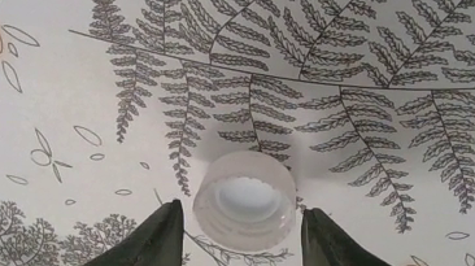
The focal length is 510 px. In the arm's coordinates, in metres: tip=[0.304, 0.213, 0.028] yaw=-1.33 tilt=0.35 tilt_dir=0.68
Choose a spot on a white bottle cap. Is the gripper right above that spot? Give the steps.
White bottle cap: at (247, 197)
Spot straight below the gripper: (244, 204)
Gap right in the image ≈ 0.000 m
Gap up in the image ≈ 0.001 m
Image right, in the arm's axes = (cos(yaw), sin(yaw)) = (cos(-1.33), sin(-1.33)) = (0.238, -0.971)
Image up, in the arm's axes = (-sin(yaw), cos(yaw)) = (0.971, 0.238)
Move = gap right × image right + gap up × image up = 0.000 × (0.238, -0.971) + 0.001 × (0.971, 0.238) = (0.001, 0.000) m
Goal = tip + move = (0.304, 0.213) + (0.001, 0.000) = (0.305, 0.213) m
Distance to move = √(0.001² + 0.000²) = 0.001 m
Lined up (within 0.02 m)? 0.001 < 0.02, so yes
